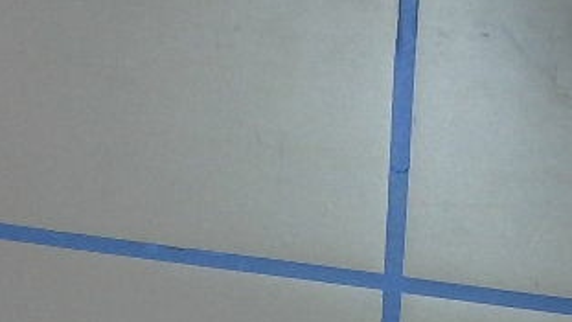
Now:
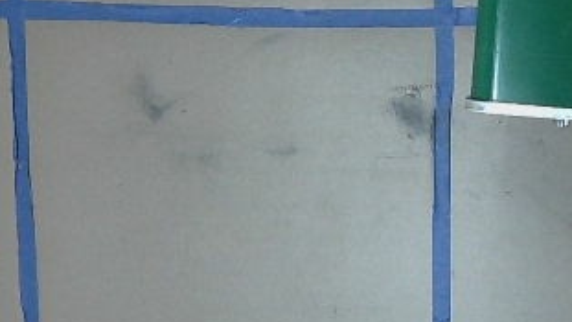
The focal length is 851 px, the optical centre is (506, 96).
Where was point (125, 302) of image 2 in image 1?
[49, 118]
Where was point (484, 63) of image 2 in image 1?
out of view
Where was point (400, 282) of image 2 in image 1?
[354, 124]
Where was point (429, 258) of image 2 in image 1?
[389, 101]
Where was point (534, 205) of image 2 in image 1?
[513, 51]
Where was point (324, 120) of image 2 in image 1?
out of view
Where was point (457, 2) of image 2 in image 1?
out of view
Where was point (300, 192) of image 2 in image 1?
[244, 12]
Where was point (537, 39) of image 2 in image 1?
out of view
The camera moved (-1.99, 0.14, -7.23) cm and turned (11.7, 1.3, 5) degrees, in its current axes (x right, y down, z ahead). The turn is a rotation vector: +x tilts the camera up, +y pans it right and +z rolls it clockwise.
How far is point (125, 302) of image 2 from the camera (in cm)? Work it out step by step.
Match in image 1: (49, 118)
Lens distortion: small
Corrected for the turn = (49, 118) rotated by (-11.7, -1.3, -5) degrees = (20, 340)
Parallax in x = 20 − 125 = -105 px
Pixels from centre = 20 − 506 = -486 px
Depth = (focal length × move right − pixels from centre × move ahead) / parallax = (851 × (-1.99) − (-486) × (-7.23)) / (-105) = (-1693.49 − 3513.78) / (-105) = -5207.27 / (-105) = 49.6 cm
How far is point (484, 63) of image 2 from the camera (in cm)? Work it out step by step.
Match in image 1: out of view, so can't triangulate
Depth by eye ≈ 40.1 cm
